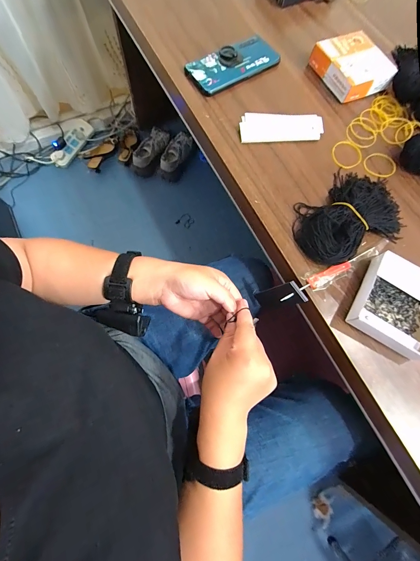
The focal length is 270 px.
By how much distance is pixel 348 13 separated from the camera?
540mm

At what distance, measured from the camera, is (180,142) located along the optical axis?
122.7 cm

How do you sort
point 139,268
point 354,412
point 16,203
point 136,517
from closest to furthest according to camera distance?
point 136,517
point 139,268
point 354,412
point 16,203

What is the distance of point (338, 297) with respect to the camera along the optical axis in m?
0.36

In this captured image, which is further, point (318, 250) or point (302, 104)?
point (302, 104)

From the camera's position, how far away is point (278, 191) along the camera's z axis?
1.298 ft

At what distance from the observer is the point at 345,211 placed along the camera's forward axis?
35.0 centimetres

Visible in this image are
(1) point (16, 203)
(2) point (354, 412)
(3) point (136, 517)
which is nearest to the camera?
(3) point (136, 517)

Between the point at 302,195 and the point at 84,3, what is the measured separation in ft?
3.71

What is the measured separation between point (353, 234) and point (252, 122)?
23.6cm

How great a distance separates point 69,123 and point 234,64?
1.08 metres

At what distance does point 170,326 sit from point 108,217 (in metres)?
0.91

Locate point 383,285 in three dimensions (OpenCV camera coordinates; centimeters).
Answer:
(23.3, 0.6, 35.9)

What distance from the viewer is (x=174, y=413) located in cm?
37.2

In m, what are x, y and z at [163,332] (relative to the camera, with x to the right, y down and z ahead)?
(-0.081, 0.089, 0.462)

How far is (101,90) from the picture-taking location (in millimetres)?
1296

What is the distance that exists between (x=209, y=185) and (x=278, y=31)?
0.68 metres

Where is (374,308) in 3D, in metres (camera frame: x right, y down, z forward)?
(0.215, 0.037, 0.351)

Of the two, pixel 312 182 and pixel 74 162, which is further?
pixel 74 162

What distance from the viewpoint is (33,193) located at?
1.19 m

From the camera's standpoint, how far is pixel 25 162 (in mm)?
1205

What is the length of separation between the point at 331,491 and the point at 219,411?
97.5 cm

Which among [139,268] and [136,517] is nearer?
[136,517]
